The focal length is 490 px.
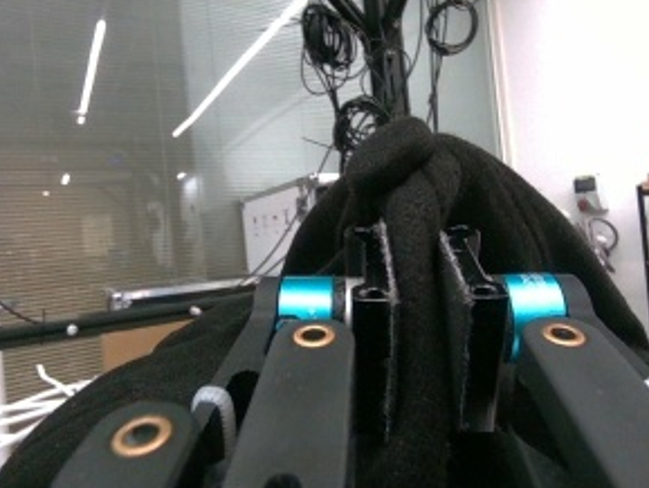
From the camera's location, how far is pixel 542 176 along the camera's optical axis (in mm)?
3525

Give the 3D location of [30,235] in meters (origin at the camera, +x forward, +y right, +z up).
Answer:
(2.327, -1.350, 0.042)

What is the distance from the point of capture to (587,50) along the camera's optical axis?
10.586 ft

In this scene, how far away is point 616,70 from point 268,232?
254.3 cm

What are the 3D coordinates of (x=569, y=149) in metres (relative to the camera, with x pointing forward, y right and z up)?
(3.352, 1.746, 0.672)

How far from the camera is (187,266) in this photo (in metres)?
2.595

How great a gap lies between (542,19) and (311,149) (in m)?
2.112

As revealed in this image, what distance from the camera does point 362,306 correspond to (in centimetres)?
8.3

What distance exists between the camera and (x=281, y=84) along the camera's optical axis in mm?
2893

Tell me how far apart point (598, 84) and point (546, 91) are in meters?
0.387

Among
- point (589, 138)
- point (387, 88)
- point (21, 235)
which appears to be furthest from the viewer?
point (589, 138)

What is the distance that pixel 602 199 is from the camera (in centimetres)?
316.3

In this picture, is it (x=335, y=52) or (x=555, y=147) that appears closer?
(x=335, y=52)

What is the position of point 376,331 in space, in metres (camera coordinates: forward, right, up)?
(0.083, 0.009, -0.015)

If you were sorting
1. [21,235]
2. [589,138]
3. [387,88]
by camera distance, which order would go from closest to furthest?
[387,88], [21,235], [589,138]

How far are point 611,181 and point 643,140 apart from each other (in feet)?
1.018

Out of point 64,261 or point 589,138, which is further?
point 589,138

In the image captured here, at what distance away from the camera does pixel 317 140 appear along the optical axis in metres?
2.946

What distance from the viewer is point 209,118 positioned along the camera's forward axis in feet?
8.922

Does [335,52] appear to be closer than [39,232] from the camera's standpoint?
Yes

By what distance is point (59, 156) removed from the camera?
2.408 m

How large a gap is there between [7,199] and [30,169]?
6.50 inches

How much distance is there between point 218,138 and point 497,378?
2781 millimetres
